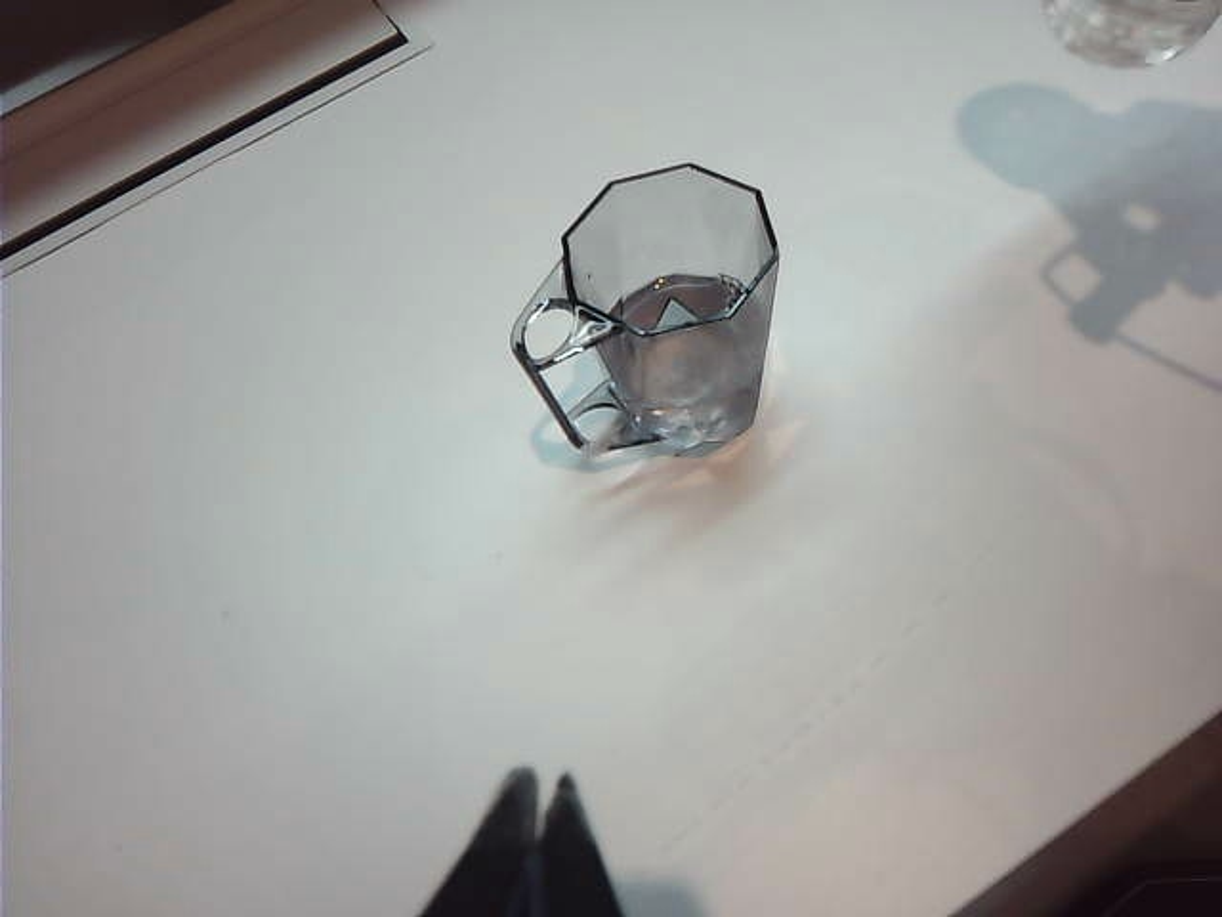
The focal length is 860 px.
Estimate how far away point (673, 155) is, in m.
0.481
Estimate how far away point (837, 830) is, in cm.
31.2
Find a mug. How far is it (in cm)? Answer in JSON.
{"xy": [663, 277], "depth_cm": 37.9}
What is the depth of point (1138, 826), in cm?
29.8
